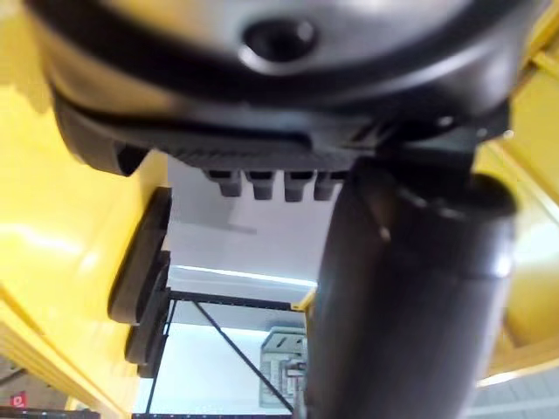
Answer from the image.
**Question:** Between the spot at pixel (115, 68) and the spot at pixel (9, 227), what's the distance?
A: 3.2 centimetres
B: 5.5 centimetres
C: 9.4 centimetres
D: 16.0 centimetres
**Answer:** B

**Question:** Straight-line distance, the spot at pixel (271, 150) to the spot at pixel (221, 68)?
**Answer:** 1.9 centimetres

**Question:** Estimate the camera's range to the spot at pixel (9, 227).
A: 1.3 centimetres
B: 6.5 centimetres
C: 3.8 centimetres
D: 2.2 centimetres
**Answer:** B

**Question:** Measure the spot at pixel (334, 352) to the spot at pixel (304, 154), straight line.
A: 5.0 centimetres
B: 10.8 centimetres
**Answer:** A

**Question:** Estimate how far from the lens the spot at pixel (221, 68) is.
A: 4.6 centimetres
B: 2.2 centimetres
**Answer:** A

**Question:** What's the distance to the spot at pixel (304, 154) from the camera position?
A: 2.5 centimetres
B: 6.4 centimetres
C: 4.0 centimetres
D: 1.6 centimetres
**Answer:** B

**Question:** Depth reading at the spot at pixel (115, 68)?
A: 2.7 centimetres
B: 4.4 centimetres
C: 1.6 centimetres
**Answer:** B

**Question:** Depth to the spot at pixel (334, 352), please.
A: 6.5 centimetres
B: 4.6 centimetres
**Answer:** A

